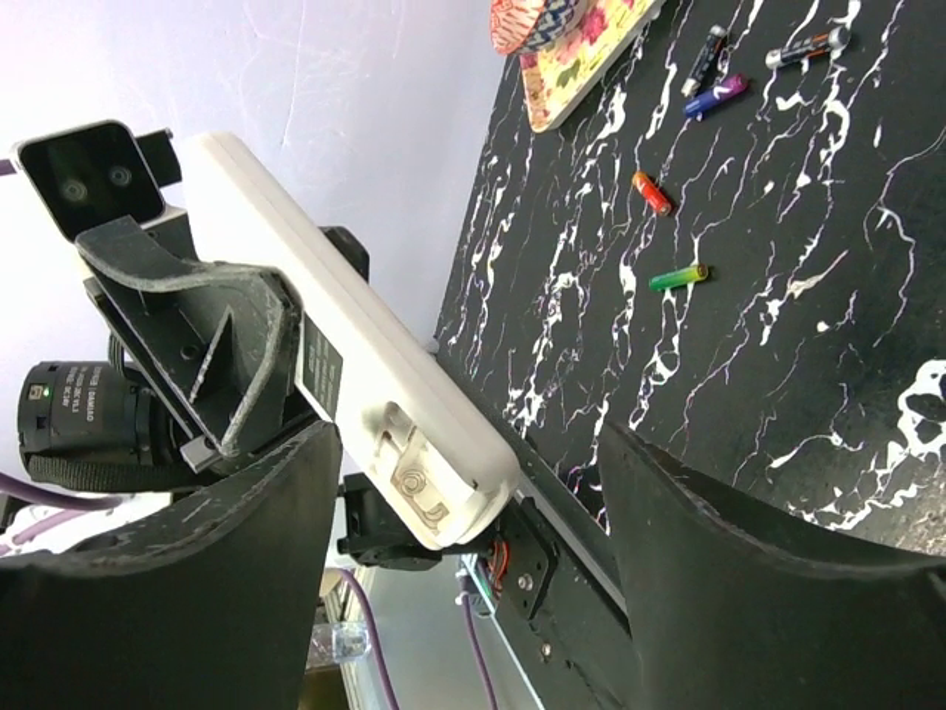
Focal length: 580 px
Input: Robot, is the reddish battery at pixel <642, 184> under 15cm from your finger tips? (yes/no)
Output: no
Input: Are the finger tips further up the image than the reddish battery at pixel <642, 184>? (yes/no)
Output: no
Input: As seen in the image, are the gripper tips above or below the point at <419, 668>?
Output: above
